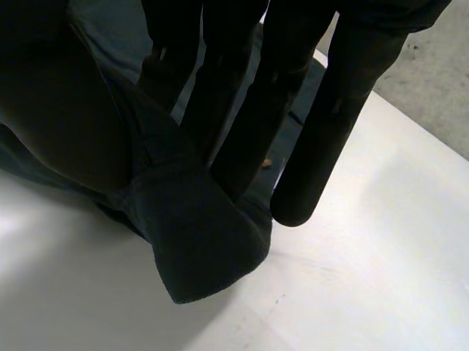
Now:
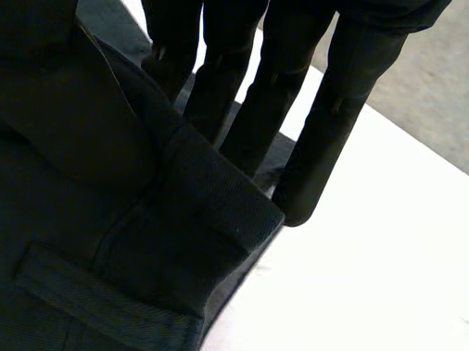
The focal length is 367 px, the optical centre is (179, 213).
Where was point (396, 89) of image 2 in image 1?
[427, 90]
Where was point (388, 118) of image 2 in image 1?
[417, 122]
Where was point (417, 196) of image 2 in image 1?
[449, 201]
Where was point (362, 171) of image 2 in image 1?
[389, 169]
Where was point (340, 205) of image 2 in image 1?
[364, 198]
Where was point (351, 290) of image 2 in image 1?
[374, 289]
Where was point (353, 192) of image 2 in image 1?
[378, 187]
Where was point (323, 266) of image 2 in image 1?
[342, 259]
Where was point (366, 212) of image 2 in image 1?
[393, 209]
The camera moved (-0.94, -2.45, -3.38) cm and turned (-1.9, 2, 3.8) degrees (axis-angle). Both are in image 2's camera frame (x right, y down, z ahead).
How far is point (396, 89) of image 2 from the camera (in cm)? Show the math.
In image 1: (427, 90)
Lens distortion: small
With the camera's turn undone = (427, 90) rotated by (1.9, -2, -3.8) degrees = (403, 64)
Disparity in y = 64 - 89 = -25 px
Pixels from centre = 64 - 213 = -149 px
Depth = (focal length * move down - pixels from centre * move ahead) / disparity = (367 * (-2.45) - (-149) * (-3.38)) / (-25) = (-899.15 - 503.62) / (-25) = -1402.77 / (-25) = 56.1 cm
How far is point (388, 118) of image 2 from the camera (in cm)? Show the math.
In image 1: (417, 122)
Lens distortion: small
With the camera's turn undone = (417, 122) rotated by (1.9, -2, -3.8) degrees = (395, 96)
Disparity in y = 96 - 118 = -22 px
Pixels from centre = 96 - 213 = -117 px
Depth = (focal length * move down - pixels from centre * move ahead) / disparity = (367 * (-2.45) - (-117) * (-3.38)) / (-22) = (-899.15 - 395.46) / (-22) = -1294.61 / (-22) = 58.8 cm
